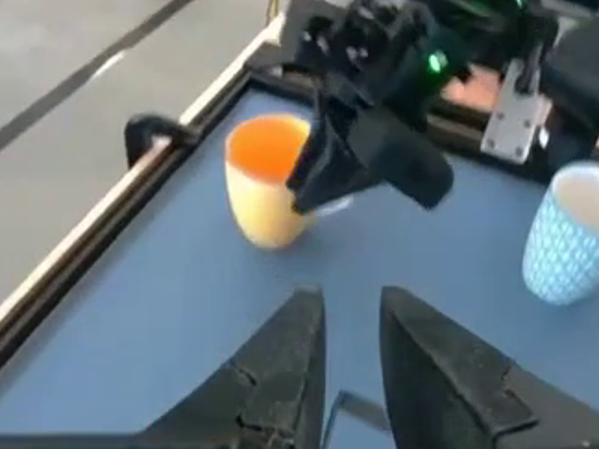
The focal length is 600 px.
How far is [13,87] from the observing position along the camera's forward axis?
2096 millimetres

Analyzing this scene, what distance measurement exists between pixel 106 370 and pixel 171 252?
0.126m

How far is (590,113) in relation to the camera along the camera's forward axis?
560mm

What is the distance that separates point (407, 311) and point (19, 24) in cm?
269.3

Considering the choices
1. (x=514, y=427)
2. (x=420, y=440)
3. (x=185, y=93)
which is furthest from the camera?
(x=185, y=93)

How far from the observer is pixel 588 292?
521mm

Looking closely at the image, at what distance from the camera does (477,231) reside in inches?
23.35

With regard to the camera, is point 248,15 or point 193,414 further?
point 248,15

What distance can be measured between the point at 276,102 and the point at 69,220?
3.777 feet

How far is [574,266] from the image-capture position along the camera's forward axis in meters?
0.492

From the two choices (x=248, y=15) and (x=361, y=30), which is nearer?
(x=361, y=30)

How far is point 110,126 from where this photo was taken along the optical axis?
198.2 centimetres

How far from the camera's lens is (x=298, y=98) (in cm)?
70.9

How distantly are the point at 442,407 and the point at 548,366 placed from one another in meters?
0.473

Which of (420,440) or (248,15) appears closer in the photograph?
(420,440)

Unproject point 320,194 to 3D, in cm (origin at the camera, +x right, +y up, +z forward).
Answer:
(1.4, 2.0, 39.1)

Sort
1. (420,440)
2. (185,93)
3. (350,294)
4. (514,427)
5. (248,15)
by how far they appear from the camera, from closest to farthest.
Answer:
1. (514,427)
2. (420,440)
3. (350,294)
4. (185,93)
5. (248,15)

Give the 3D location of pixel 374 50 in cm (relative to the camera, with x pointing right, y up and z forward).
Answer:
(4.1, 9.5, 32.6)

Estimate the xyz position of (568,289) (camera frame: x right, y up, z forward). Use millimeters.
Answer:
(231, -55, 515)

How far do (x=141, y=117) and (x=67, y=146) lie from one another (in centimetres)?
140.4

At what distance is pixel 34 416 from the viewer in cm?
44.4

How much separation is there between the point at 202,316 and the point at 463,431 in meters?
0.455

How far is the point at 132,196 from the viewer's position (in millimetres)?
587
